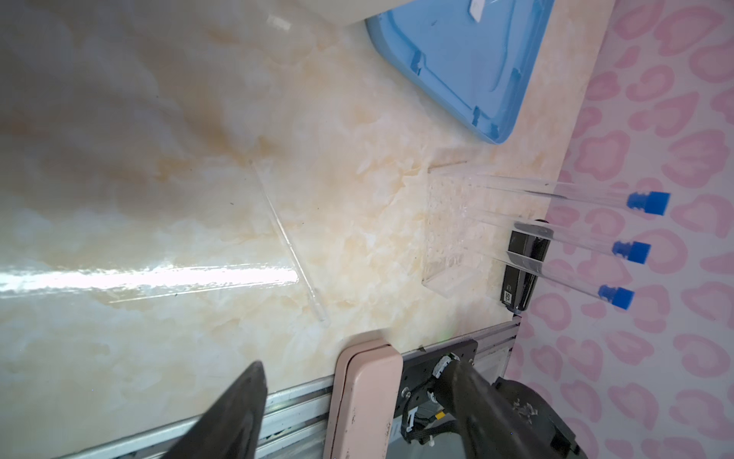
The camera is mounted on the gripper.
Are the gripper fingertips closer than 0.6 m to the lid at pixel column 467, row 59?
Yes
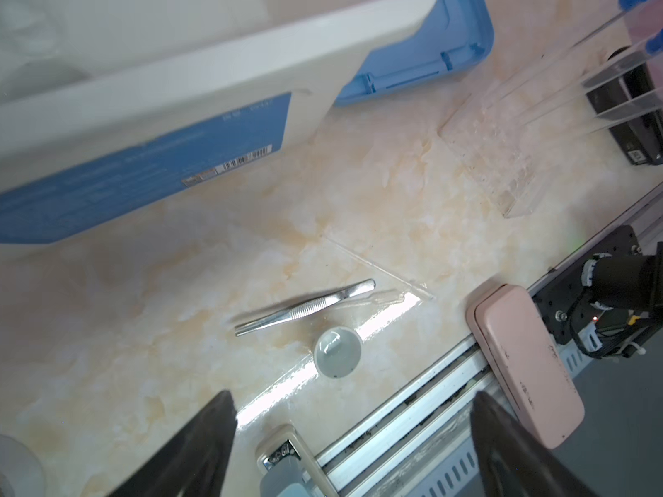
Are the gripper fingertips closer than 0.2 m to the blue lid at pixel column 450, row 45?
No
